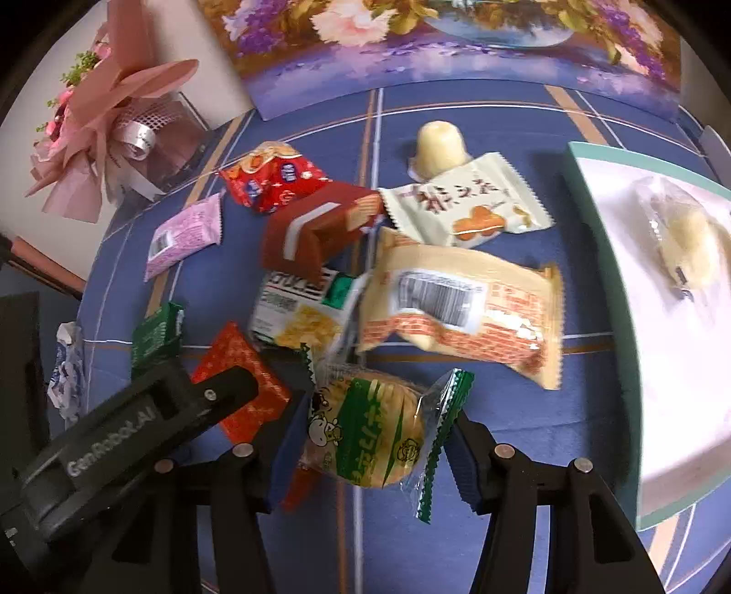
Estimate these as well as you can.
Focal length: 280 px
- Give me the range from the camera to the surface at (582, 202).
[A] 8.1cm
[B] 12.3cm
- B
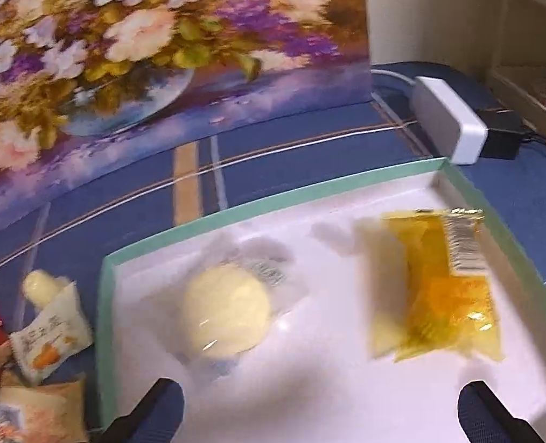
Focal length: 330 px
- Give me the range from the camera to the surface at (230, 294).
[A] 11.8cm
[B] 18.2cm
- B
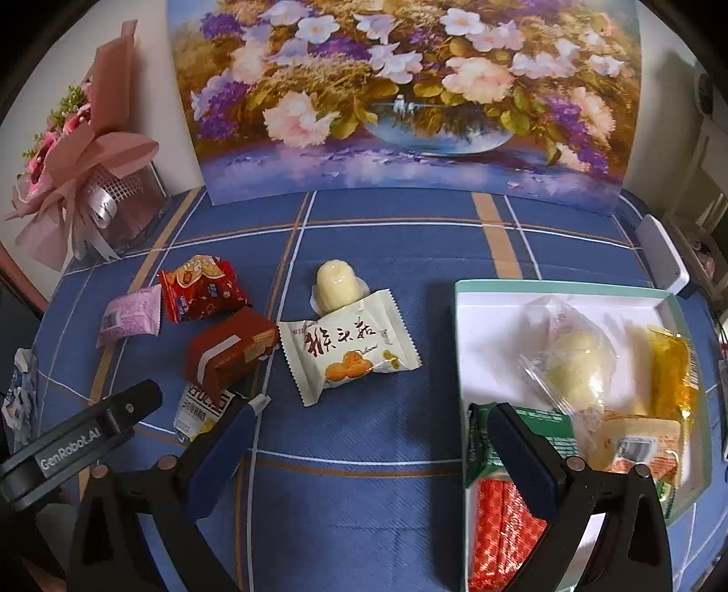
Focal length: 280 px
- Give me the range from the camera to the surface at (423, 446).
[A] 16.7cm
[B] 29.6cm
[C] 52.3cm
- A
